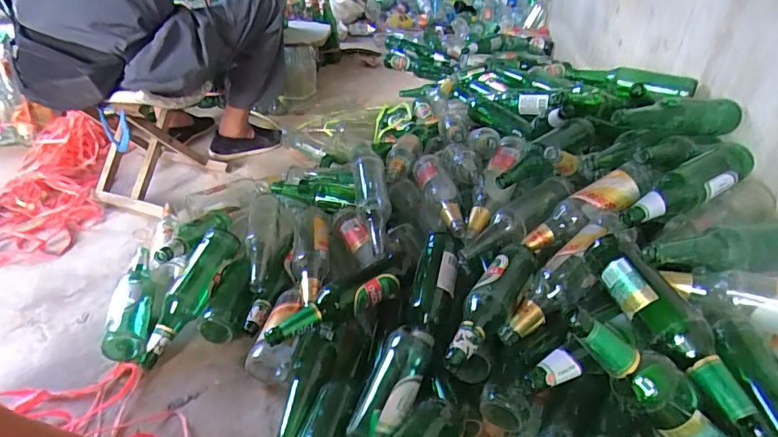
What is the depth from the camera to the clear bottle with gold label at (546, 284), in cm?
71.3
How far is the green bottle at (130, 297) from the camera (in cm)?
86.0
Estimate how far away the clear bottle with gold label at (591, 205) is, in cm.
79.1
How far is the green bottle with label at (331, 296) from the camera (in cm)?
76.0
